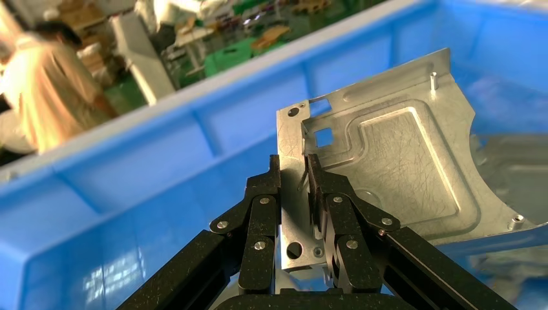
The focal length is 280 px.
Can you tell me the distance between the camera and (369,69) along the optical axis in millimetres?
357

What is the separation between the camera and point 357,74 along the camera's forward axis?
13.97 inches

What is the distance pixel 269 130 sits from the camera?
0.361 meters

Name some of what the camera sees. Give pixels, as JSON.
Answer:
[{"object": "blue bin", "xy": [161, 161]}]
